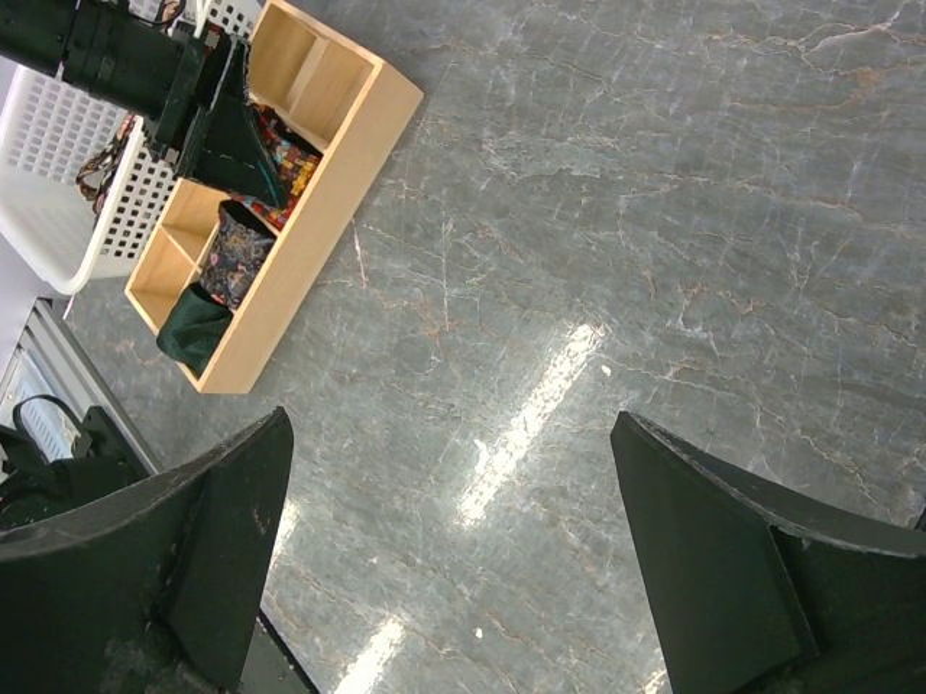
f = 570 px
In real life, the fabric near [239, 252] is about 3 inches long.
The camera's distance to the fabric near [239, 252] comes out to 18 inches.
